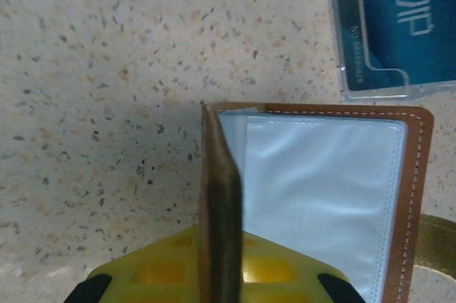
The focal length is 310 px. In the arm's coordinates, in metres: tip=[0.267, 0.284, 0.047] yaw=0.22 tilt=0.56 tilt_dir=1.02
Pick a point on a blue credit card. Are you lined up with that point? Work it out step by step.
Blue credit card: pixel (398, 22)
Going straight down, the gripper lands at: (177, 208)
Error right in the image: about 0.094 m
Error up in the image: about 0.078 m
Image right, in the arm's axes = (cos(yaw), sin(yaw)) = (cos(0.22), sin(0.22)) = (0.976, 0.218)
Image up, in the arm's axes = (-sin(yaw), cos(yaw)) = (-0.218, 0.976)
Move = error right * image right + error up * image up = 0.094 * (0.976, 0.218) + 0.078 * (-0.218, 0.976) = (0.075, 0.097) m
New position = tip + move = (0.267, 0.284) + (0.075, 0.097) = (0.342, 0.381) m
Length of the move = sqrt(0.075^2 + 0.097^2) = 0.123 m
Lined up (within 0.02 m)? 0.123 >= 0.02, so no
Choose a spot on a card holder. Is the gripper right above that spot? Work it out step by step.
Card holder: pixel (332, 174)
Going straight down, the gripper lands at: (177, 208)
Error right in the image: about 0.055 m
Error up in the image: about 0.013 m
Image right, in the arm's axes = (cos(yaw), sin(yaw)) = (cos(0.22), sin(0.22)) = (0.976, 0.218)
Image up, in the arm's axes = (-sin(yaw), cos(yaw)) = (-0.218, 0.976)
Move = error right * image right + error up * image up = 0.055 * (0.976, 0.218) + 0.013 * (-0.218, 0.976) = (0.051, 0.025) m
New position = tip + move = (0.267, 0.284) + (0.051, 0.025) = (0.318, 0.309) m
Length of the move = sqrt(0.051^2 + 0.025^2) = 0.057 m
Lined up (within 0.02 m)? 0.057 >= 0.02, so no
